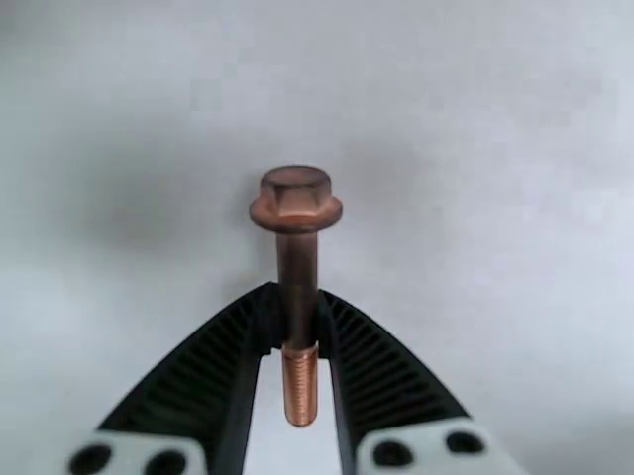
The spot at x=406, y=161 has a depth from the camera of fourteen centimetres.
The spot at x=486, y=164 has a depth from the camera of fourteen centimetres.
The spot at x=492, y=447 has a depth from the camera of seven centimetres.
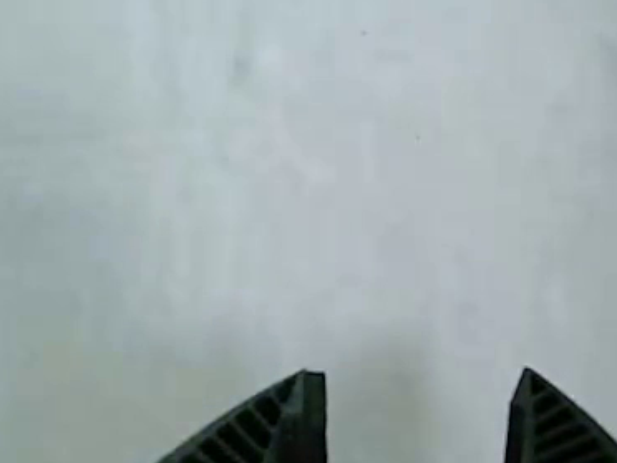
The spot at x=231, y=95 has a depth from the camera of nineteen centimetres.
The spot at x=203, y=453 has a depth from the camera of ten centimetres.
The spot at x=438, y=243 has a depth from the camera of sixteen centimetres.
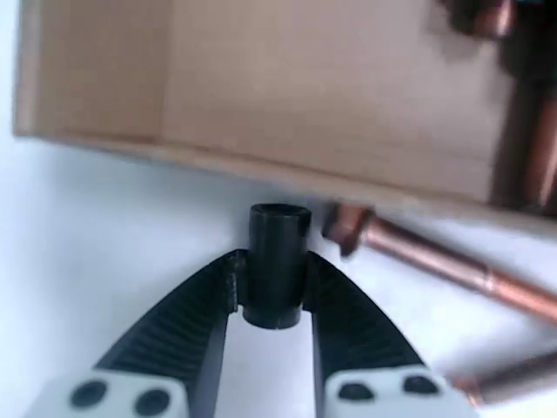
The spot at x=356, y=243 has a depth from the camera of eleven centimetres.
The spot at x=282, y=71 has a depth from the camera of eleven centimetres.
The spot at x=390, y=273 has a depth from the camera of twelve centimetres.
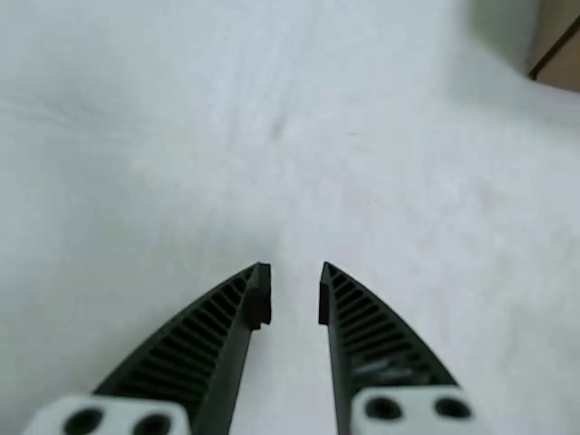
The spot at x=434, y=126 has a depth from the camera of eighteen centimetres.
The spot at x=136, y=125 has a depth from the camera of eighteen centimetres.
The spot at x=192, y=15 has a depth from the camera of twenty centimetres.
